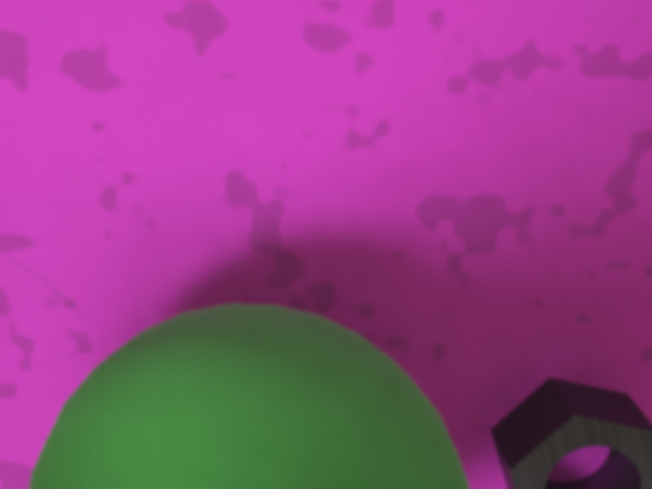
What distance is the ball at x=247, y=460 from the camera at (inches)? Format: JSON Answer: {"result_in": 4.1}
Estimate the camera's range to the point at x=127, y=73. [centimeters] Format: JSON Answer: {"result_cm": 14.1}
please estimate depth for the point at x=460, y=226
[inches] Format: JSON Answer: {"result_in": 6.1}
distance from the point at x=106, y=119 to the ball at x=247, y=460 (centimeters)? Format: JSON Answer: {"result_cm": 6.8}
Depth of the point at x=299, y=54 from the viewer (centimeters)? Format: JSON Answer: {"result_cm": 14.2}
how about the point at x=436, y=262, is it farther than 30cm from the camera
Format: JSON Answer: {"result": false}
